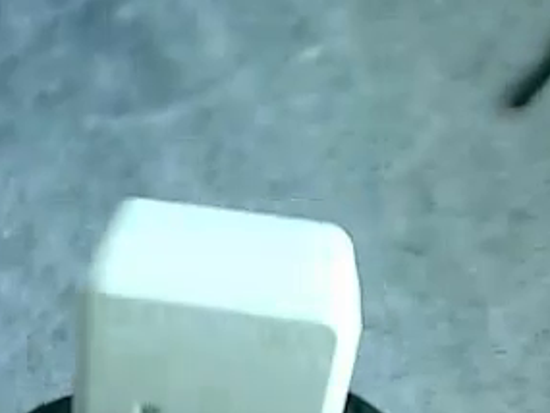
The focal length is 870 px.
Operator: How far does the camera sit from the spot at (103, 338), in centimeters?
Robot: 9.8
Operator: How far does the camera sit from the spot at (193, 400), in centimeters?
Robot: 10.2
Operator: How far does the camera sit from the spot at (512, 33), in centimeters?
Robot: 26.9
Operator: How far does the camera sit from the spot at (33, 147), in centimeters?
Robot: 20.3
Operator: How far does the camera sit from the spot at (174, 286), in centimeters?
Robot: 9.8
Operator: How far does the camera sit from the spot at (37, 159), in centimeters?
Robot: 20.3
